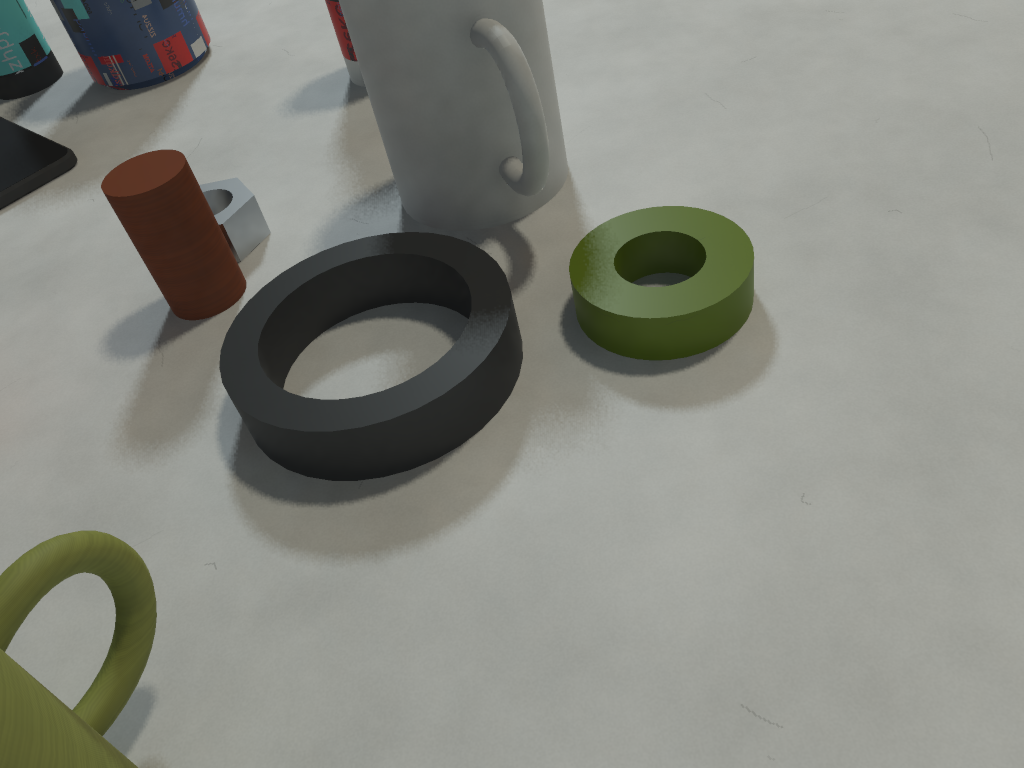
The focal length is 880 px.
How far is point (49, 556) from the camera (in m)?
0.196
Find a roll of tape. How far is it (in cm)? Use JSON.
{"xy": [395, 413], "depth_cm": 26.8}
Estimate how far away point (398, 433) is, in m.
0.271
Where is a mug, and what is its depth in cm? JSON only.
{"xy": [462, 106], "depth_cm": 33.5}
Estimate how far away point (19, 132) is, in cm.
51.9
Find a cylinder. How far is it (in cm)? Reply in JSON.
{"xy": [175, 233], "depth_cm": 33.6}
